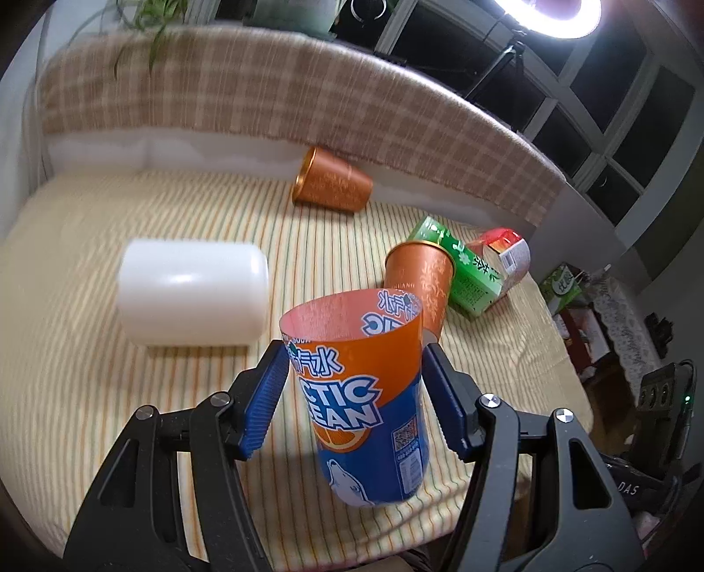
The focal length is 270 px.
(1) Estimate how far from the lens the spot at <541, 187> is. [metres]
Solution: 0.402
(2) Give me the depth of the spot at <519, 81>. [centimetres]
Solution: 84.8
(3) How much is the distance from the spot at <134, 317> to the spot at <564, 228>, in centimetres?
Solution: 78.2
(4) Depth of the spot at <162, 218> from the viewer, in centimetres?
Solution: 22.8
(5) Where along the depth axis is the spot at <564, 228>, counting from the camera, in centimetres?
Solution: 51.8
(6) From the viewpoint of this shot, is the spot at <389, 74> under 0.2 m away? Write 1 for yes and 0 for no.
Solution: 0
